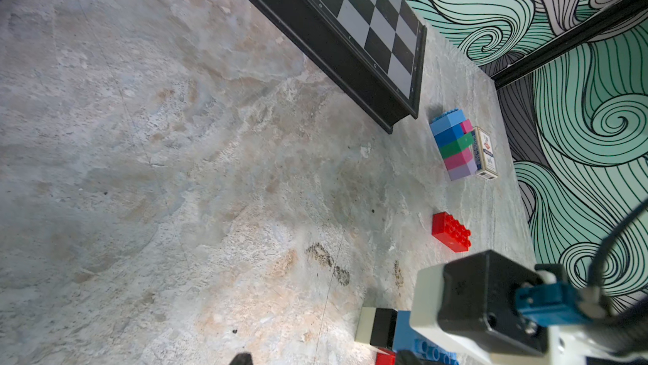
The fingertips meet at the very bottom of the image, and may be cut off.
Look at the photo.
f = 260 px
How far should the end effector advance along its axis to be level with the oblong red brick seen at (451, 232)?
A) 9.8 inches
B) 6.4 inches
A)
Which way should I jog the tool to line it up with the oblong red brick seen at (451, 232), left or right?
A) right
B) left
A)
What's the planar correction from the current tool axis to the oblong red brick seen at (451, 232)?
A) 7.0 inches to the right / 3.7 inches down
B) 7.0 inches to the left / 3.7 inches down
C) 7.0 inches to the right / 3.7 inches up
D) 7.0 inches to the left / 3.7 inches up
A)
